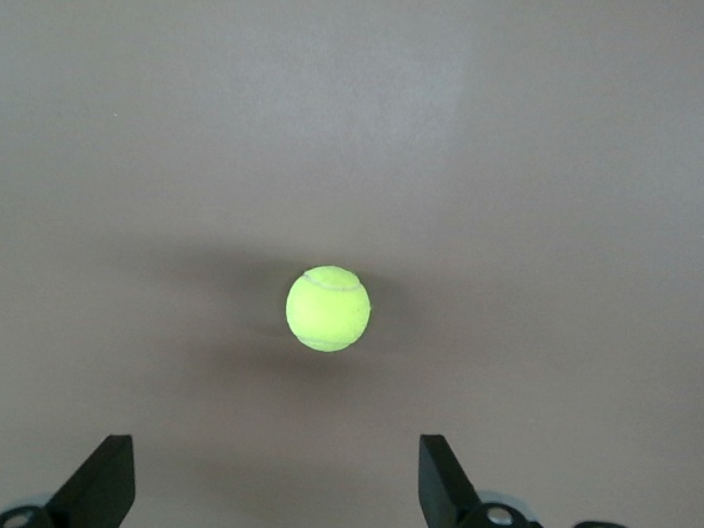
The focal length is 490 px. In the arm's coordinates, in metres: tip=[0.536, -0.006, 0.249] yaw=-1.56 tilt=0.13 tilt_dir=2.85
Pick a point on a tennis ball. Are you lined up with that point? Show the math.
Tennis ball: at (327, 307)
Where the gripper would land: (305, 284)
Offset right in the picture: about 0.017 m
Offset up in the picture: about -0.015 m
Picture right, in the arm's axes = (cos(yaw), sin(yaw)) = (cos(-1.56), sin(-1.56)) = (0.011, -1.000)
Picture up, in the arm's axes = (-sin(yaw), cos(yaw)) = (1.000, 0.011)
Move = offset right * picture right + offset up * picture up = 0.017 * (0.011, -1.000) + (-0.015) * (1.000, 0.011) = (-0.015, -0.017) m
Target = tip + move = (0.536, -0.006) + (-0.015, -0.017) = (0.521, -0.023) m
Length of the move = sqrt((-0.015)^2 + (-0.017)^2) = 0.023 m
Lined up (within 0.02 m)? 0.023 >= 0.02, so no
